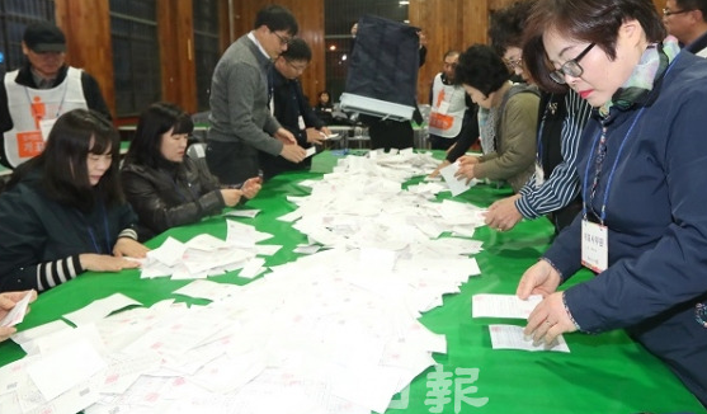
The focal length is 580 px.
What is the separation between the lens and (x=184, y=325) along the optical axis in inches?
47.1

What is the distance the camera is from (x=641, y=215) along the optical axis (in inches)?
40.4

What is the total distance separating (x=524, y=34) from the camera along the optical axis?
3.74 ft

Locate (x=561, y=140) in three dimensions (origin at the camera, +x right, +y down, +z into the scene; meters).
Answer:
(0.66, -0.21, 1.85)

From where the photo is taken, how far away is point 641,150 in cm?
97

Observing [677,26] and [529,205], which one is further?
[677,26]

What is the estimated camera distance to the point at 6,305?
1.34 meters

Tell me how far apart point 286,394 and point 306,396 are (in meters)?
0.03

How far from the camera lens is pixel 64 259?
5.59 ft

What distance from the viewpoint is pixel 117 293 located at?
1.48 metres

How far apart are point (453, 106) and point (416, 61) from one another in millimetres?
1586

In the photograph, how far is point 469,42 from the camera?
9.05m

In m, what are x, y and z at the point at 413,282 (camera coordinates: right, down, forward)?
(0.15, 0.19, 1.47)

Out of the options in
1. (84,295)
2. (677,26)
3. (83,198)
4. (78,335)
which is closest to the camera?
(78,335)

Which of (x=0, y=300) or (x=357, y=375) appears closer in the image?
(x=357, y=375)

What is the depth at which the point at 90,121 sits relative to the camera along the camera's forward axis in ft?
6.02

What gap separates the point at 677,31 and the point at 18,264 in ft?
9.86

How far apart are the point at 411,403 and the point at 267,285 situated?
59 centimetres

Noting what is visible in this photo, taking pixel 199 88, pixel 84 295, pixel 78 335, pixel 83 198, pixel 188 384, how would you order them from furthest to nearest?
pixel 199 88
pixel 83 198
pixel 84 295
pixel 78 335
pixel 188 384

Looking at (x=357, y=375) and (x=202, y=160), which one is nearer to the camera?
(x=357, y=375)

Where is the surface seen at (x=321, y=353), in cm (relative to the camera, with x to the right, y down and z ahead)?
(-6, 27, 108)

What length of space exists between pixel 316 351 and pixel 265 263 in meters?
0.66

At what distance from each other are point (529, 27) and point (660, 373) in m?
0.67
